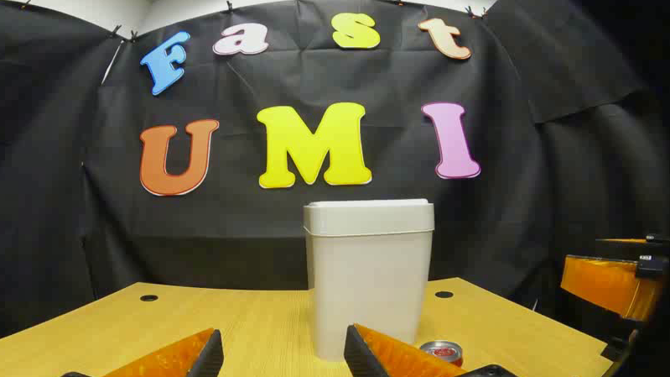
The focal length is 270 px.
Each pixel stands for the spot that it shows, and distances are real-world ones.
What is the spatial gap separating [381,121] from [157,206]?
783mm

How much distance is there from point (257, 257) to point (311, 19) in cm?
104.6

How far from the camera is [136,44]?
0.81 metres

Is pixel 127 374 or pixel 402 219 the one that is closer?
pixel 127 374

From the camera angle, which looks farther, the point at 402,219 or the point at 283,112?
the point at 283,112

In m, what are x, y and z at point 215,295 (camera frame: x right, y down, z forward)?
(-0.317, 0.329, 0.620)

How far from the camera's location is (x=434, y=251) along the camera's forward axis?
786 mm

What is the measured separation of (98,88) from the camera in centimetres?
71.3

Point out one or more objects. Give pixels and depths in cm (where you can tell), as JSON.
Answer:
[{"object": "cloth wall", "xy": [27, 189]}, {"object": "pop can", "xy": [443, 351]}, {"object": "table", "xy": [102, 332], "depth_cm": 29.5}, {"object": "bin", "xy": [369, 281], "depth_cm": 34.3}]

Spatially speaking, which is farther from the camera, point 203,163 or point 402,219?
point 203,163

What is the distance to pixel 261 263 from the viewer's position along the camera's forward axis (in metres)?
0.73

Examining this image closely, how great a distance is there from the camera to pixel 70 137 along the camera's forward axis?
591 millimetres

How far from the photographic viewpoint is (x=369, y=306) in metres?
0.34

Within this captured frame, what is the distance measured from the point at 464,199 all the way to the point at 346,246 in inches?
23.74

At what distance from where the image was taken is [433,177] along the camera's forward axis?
78.6 centimetres

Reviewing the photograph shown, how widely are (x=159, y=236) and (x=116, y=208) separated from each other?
20.9 centimetres

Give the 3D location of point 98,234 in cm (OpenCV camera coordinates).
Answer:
(-81.8, 15.6, 65.5)

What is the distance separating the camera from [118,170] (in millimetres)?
710
